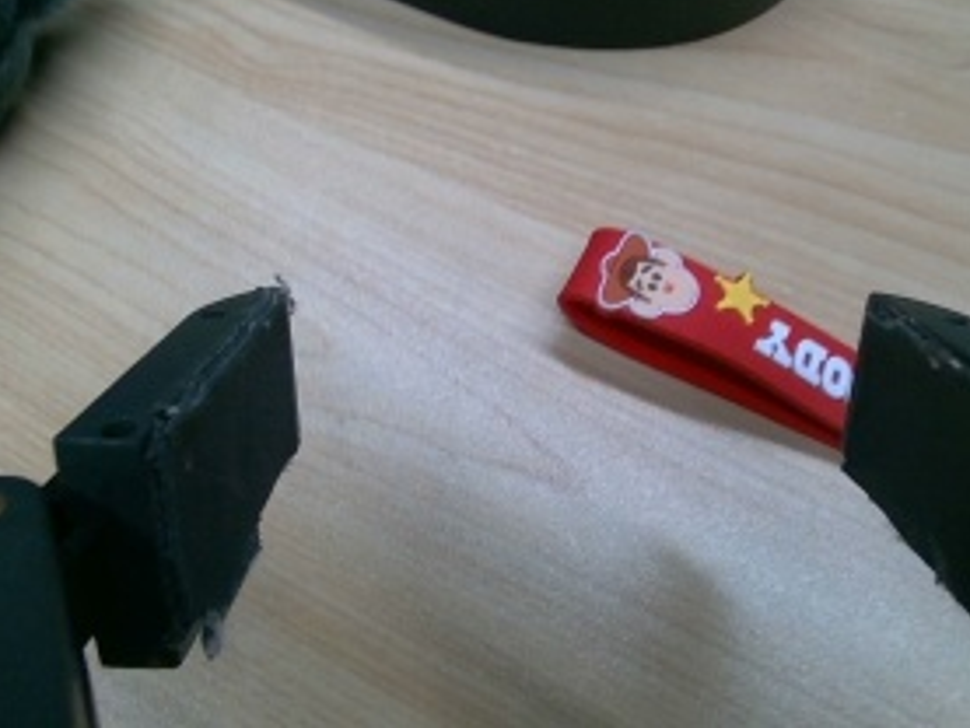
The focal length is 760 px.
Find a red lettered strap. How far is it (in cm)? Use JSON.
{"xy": [681, 316], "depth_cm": 13.3}
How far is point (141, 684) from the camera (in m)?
0.106
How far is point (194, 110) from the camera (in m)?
0.170
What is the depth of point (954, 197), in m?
0.172
